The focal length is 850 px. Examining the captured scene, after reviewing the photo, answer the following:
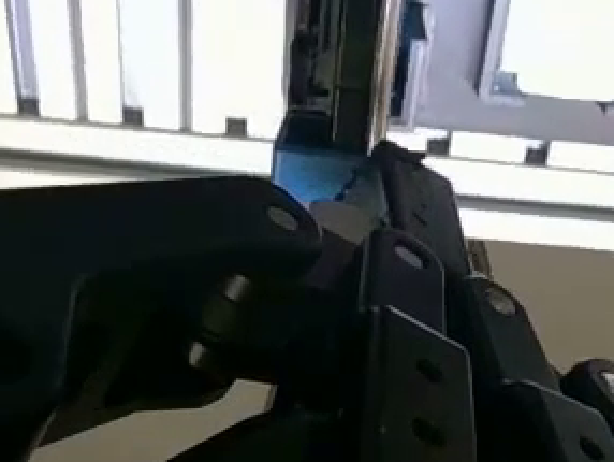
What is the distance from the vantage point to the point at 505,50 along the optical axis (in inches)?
11.56

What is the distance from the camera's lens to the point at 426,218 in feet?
0.460

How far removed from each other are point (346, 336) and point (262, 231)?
0.056 feet

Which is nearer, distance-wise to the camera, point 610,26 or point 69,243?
point 69,243

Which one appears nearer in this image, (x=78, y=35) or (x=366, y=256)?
(x=366, y=256)

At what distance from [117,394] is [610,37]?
23.9 cm

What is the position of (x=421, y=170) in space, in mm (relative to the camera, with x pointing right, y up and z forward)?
(21, 11, 156)

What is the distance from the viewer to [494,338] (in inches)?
4.44

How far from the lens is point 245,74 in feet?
1.061

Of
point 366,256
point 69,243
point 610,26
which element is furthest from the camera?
point 610,26

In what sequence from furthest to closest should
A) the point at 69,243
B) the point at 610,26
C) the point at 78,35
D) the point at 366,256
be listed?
the point at 78,35
the point at 610,26
the point at 366,256
the point at 69,243

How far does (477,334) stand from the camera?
11.4 cm

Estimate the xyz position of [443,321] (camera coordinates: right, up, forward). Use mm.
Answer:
(18, -12, 110)

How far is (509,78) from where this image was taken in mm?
304

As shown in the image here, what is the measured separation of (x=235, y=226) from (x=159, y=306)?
0.55 inches

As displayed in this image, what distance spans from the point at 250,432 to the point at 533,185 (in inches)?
10.85

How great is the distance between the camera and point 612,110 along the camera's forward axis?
0.304m

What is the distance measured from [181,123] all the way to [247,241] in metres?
0.241

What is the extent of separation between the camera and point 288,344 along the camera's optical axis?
110 millimetres

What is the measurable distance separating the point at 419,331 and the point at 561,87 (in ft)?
0.725

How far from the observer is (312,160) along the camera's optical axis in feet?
0.522

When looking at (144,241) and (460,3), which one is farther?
(460,3)

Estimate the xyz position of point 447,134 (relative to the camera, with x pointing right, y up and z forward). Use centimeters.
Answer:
(5.6, 3.8, 33.3)
